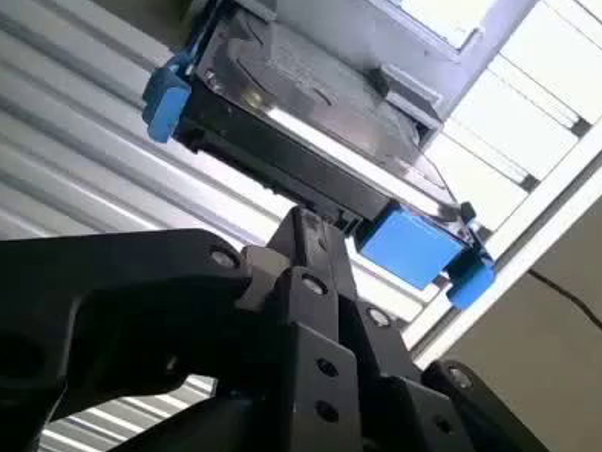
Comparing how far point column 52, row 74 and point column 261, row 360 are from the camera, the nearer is point column 261, row 360.
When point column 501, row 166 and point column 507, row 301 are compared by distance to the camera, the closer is point column 501, row 166.
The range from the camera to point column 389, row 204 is 0.184 m.
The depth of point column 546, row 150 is 0.341 m.
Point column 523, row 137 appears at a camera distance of 0.337 m.
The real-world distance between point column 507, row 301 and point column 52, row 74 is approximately 1.190 m.
